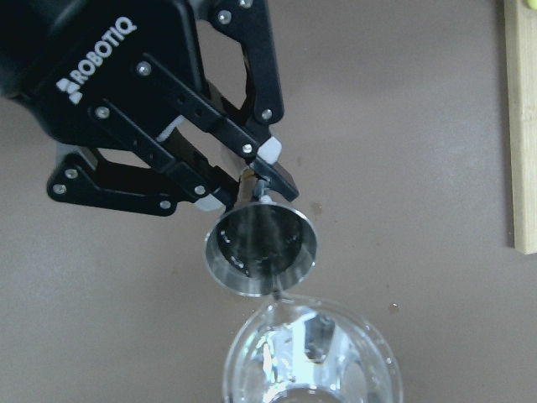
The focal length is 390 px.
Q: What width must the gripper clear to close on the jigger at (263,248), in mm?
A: 47
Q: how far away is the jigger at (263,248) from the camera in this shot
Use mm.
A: 173
